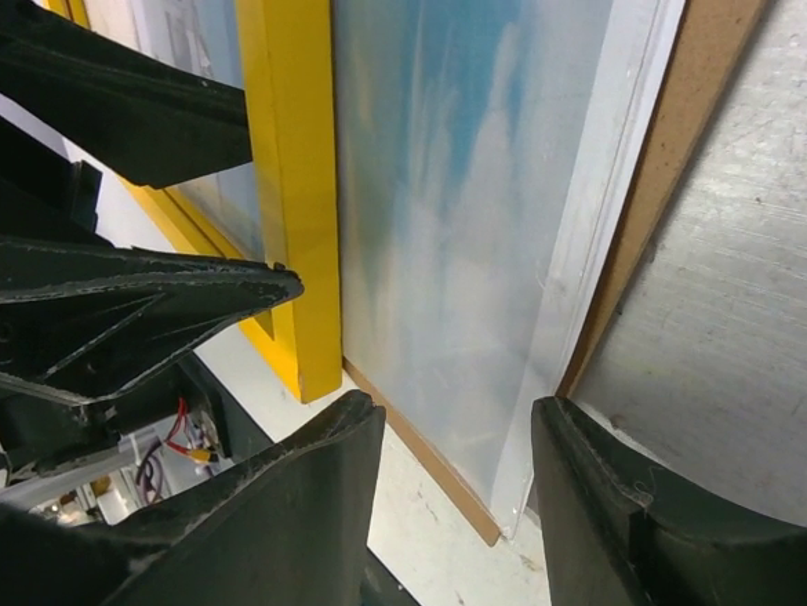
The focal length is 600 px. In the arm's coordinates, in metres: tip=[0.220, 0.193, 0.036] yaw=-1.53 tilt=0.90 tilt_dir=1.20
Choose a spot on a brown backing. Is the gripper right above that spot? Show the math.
Brown backing: pixel (691, 68)
Going straight down, the gripper lands at: (527, 364)
Gap right in the image ≈ 0.032 m
Gap up in the image ≈ 0.079 m
Image right, in the arm's axes = (cos(yaw), sin(yaw)) = (cos(-1.53), sin(-1.53)) = (0.041, -0.999)
Image up, in the arm's axes = (-sin(yaw), cos(yaw)) = (0.999, 0.041)
Move = gap right * image right + gap up * image up = 0.032 * (0.041, -0.999) + 0.079 * (0.999, 0.041) = (0.080, -0.029) m
New position = tip + move = (0.220, 0.193) + (0.080, -0.029) = (0.300, 0.164) m
Length of the move = sqrt(0.080^2 + (-0.029)^2) = 0.085 m
Lined up (within 0.02 m)? 0.085 >= 0.02, so no
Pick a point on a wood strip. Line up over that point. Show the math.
Wood strip: pixel (468, 504)
Going straight down, the gripper lands at: (527, 364)
Gap right in the image ≈ -0.024 m
Gap up in the image ≈ -0.075 m
Image right, in the arm's axes = (cos(yaw), sin(yaw)) = (cos(-1.53), sin(-1.53)) = (0.041, -0.999)
Image up, in the arm's axes = (-sin(yaw), cos(yaw)) = (0.999, 0.041)
Move = gap right * image right + gap up * image up = -0.024 * (0.041, -0.999) + (-0.075) * (0.999, 0.041) = (-0.076, 0.021) m
New position = tip + move = (0.220, 0.193) + (-0.076, 0.021) = (0.144, 0.214) m
Length of the move = sqrt((-0.076)^2 + 0.021^2) = 0.079 m
Lined up before the move (within 0.02 m)? 0.079 >= 0.02, so no
